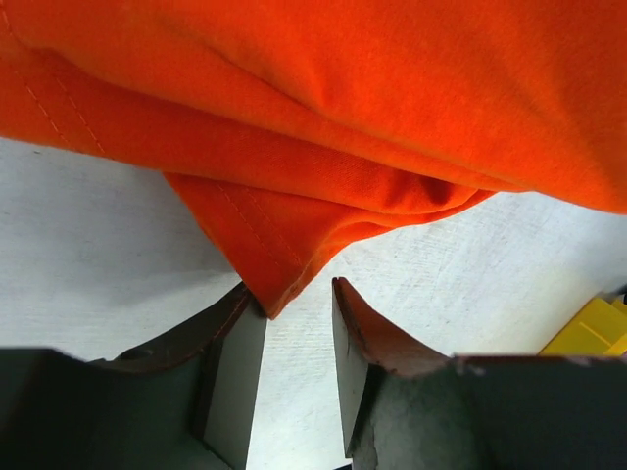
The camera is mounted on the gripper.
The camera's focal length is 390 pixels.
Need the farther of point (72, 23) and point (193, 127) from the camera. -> point (193, 127)
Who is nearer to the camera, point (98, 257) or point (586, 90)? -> point (586, 90)
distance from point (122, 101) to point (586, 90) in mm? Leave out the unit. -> 108
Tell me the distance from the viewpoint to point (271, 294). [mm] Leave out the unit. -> 129
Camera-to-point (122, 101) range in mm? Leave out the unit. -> 89
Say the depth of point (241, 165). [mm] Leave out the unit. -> 108
